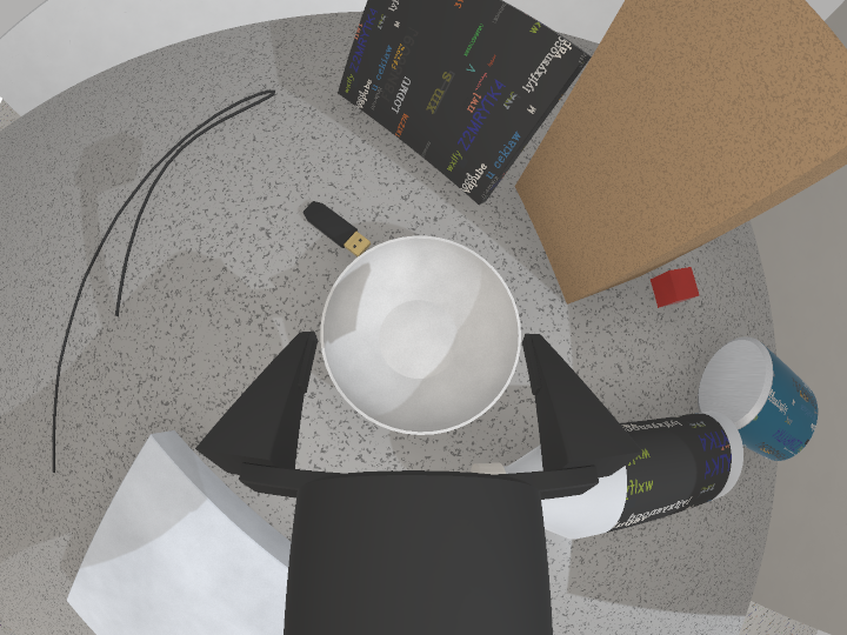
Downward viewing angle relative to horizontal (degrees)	78
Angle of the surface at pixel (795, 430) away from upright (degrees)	61
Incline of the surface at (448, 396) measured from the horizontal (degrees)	36
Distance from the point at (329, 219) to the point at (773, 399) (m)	0.319
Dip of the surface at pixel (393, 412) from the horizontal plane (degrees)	49
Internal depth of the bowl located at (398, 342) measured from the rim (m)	0.029
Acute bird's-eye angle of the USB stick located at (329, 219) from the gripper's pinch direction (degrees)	38
